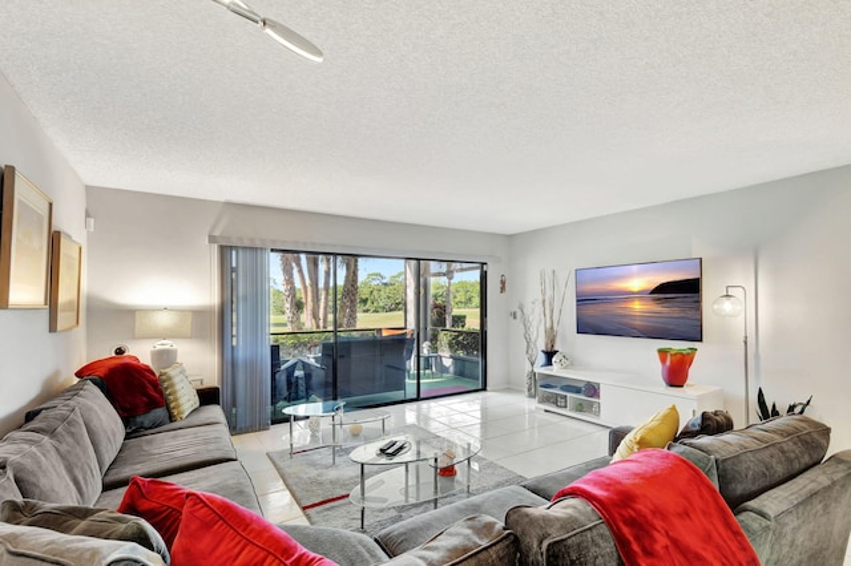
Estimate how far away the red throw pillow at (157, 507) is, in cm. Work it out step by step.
Edge pixels: (122, 497), (181, 520)
Physical span ≈ 17.2 cm
Span in the image = √((181 - 122)² + (520 - 497)²) = 63 px
Focal length ≈ 420 px
Distance from the camera = focal length × physical span / span in the image = 420 × 17.2 / 63 = 114.7 cm
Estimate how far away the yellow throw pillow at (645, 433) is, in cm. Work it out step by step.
Edge pixels: (611, 461), (679, 416)
Physical span ≈ 36.5 cm
Span in the image = √((679 - 611)² + (461 - 416)²) = 82 px
Distance from the camera = focal length × physical span / span in the image = 420 × 36.5 / 82 = 187.0 cm
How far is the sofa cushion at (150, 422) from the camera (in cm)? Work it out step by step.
Edge pixels: (124, 428), (169, 414)
Physical span ≈ 33.2 cm
Span in the image = √((169 - 124)² + (428 - 414)²) = 47 px
Distance from the camera = focal length × physical span / span in the image = 420 × 33.2 / 47 = 296.7 cm
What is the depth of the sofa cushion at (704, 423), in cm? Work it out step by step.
Edge pixels: (676, 434), (733, 426)
Physical span ≈ 26.0 cm
Span in the image = √((733 - 676)² + (434 - 426)²) = 58 px
Distance from the camera = focal length × physical span / span in the image = 420 × 26.0 / 58 = 188.3 cm
